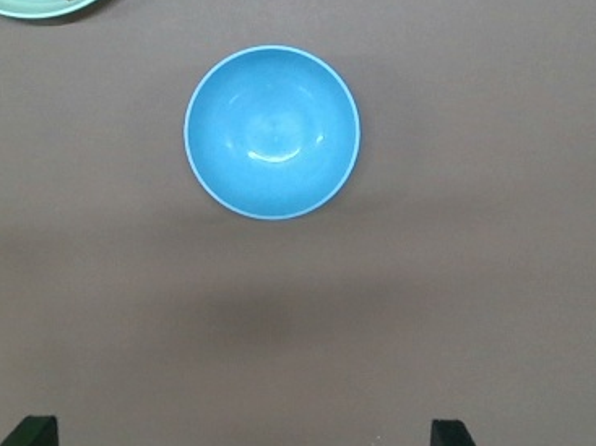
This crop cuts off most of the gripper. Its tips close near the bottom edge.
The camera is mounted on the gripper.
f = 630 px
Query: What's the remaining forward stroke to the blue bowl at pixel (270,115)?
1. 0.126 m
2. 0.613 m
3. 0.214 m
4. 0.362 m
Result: 4. 0.362 m
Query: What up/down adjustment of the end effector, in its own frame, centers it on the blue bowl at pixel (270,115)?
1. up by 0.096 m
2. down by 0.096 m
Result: 1. up by 0.096 m
